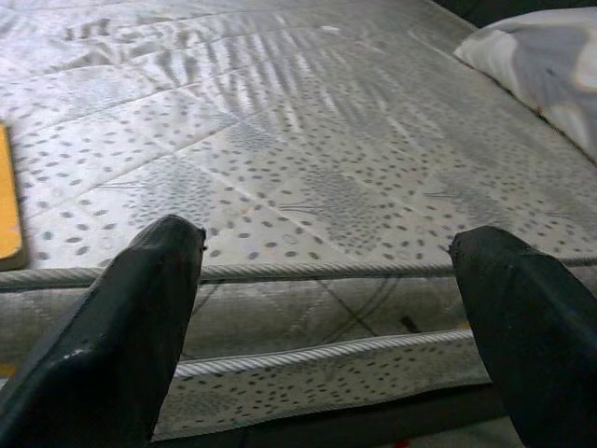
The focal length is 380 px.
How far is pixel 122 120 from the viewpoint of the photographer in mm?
376

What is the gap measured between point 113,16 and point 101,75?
216mm

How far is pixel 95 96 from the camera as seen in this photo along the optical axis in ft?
1.31

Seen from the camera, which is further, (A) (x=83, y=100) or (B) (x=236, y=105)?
(B) (x=236, y=105)

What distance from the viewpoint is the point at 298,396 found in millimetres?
350

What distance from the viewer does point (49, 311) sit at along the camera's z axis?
0.23 meters

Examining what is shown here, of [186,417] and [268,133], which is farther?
[268,133]

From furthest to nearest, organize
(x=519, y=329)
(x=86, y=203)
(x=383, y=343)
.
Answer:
(x=383, y=343) > (x=86, y=203) > (x=519, y=329)

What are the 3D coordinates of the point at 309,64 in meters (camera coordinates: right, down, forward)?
(0.015, -0.249, 0.608)

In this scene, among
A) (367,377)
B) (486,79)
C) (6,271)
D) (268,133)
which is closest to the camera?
(6,271)

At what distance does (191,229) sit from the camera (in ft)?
0.32

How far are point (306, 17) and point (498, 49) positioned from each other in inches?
16.16

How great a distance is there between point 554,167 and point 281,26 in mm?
539

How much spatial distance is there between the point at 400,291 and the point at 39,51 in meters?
0.49

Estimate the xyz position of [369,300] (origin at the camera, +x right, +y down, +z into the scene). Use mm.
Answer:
(55, 63, 300)

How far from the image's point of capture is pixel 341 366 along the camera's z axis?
328 mm

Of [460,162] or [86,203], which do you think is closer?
[86,203]

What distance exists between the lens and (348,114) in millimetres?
502

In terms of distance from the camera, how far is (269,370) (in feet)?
0.98

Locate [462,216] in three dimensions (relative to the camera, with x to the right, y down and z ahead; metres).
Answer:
(0.164, -0.004, 0.383)

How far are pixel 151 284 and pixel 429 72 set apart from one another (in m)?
0.79

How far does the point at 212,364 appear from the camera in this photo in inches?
10.91

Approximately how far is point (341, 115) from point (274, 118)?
98 millimetres
